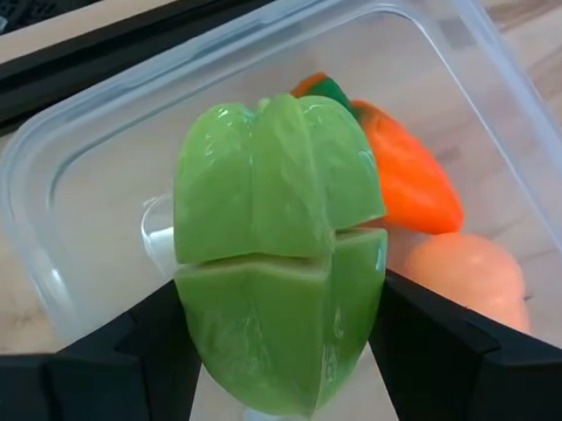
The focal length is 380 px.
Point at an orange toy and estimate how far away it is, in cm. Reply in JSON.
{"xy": [402, 176], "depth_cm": 14.9}
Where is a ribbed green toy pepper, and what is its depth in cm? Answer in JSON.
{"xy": [273, 250], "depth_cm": 7.6}
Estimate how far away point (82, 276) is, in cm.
16.7
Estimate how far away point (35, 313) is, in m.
0.162
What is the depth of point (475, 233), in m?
0.195
